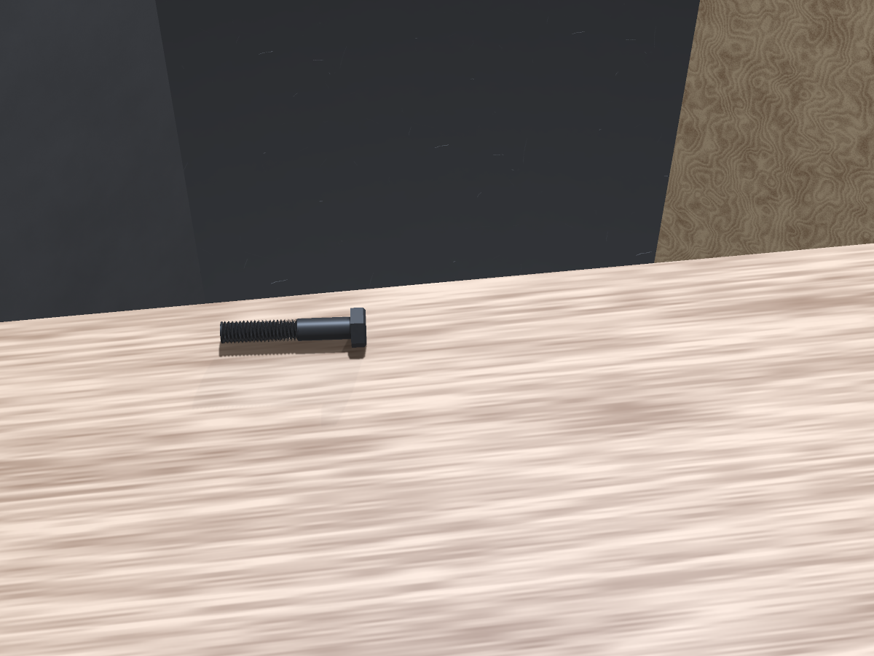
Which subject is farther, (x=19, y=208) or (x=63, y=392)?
(x=19, y=208)

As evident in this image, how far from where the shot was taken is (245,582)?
0.27m

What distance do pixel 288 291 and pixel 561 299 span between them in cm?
184.1

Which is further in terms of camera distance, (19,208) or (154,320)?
(19,208)

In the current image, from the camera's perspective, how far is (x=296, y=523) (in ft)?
0.91

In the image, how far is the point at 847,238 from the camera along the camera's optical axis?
923mm

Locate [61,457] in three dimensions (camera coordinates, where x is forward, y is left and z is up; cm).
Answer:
(28.8, 7.6, -2.6)

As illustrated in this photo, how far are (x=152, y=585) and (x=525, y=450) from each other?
7.8 cm

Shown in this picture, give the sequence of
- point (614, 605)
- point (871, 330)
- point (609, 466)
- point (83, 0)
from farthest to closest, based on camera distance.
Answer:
point (83, 0), point (871, 330), point (609, 466), point (614, 605)

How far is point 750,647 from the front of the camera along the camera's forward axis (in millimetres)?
261

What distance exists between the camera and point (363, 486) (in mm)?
284

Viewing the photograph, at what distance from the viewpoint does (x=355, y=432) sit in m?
0.29

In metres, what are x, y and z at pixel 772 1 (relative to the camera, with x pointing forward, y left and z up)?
(0.849, -0.200, 0.194)

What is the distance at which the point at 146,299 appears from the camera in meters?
1.08

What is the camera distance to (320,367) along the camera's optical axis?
0.998 feet

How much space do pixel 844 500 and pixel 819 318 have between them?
4.9 cm

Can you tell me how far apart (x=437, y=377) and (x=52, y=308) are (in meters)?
0.75

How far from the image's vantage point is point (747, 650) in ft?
0.85

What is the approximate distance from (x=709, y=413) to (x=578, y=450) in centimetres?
3.0

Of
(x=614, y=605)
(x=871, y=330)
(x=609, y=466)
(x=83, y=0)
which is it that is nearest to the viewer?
(x=614, y=605)

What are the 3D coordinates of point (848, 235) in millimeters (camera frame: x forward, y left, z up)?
(921, -265, 59)

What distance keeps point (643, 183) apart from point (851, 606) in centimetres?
207.6

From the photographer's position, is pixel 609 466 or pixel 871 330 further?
pixel 871 330
